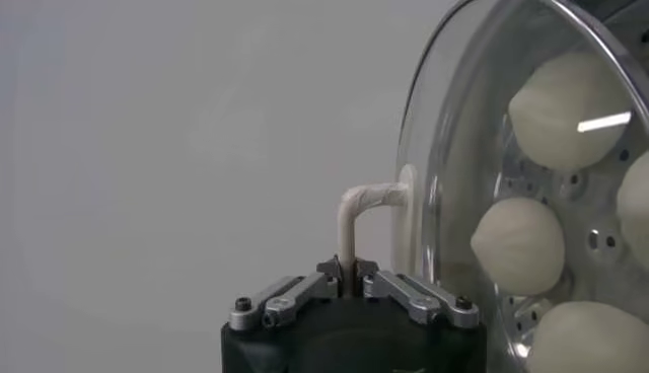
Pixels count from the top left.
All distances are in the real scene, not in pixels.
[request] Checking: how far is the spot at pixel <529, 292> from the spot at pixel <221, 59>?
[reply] 21.6 inches
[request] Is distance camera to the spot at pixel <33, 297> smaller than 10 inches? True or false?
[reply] False
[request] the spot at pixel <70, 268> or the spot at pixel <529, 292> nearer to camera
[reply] The spot at pixel <529, 292>
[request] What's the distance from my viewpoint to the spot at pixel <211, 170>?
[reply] 21.5 inches
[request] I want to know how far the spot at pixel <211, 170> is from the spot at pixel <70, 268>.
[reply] 10.3 inches
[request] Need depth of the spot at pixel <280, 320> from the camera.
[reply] 5.8 inches
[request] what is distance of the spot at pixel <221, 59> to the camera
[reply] 22.4 inches
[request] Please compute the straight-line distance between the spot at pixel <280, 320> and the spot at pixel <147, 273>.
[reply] 18.1 inches
